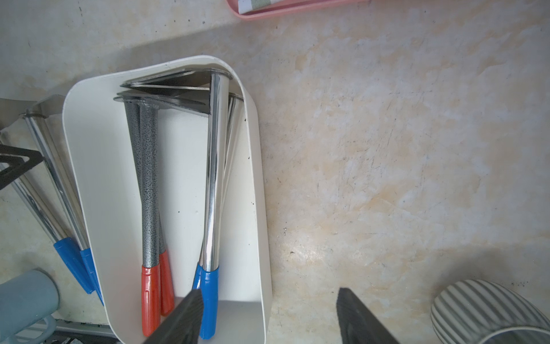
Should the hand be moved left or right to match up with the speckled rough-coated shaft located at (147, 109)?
I'm going with left.
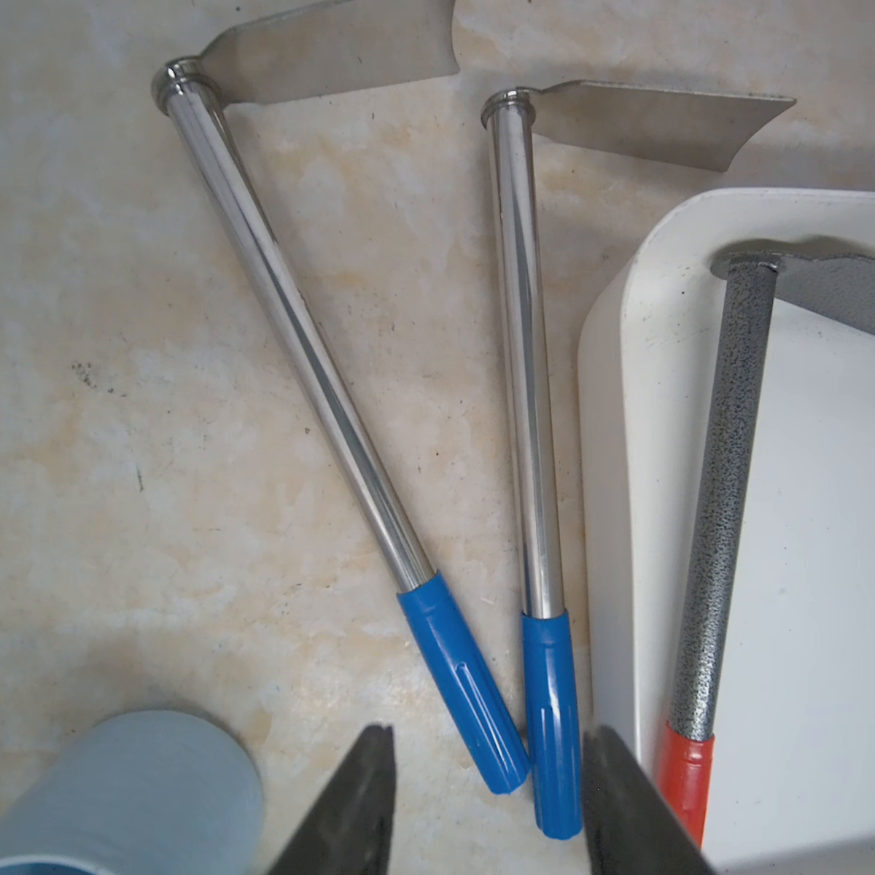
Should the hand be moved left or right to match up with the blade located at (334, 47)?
I'm going with left.
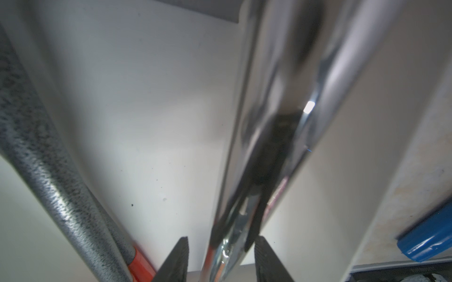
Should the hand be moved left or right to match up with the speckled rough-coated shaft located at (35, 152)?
I'm going with left.
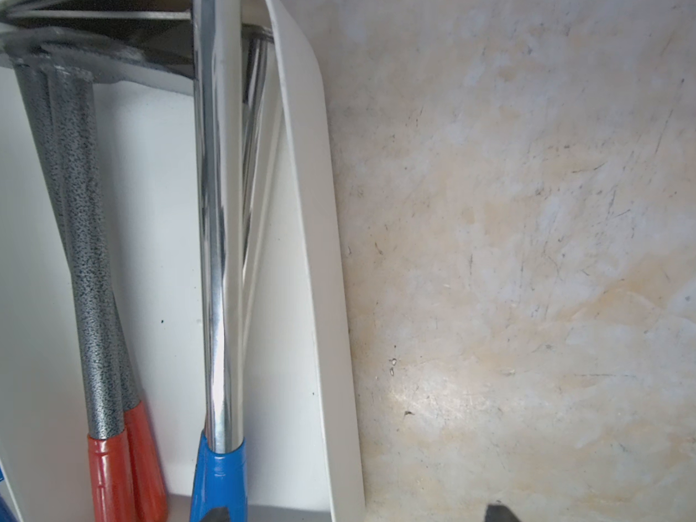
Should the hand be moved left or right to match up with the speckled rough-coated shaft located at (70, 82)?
I'm going with left.
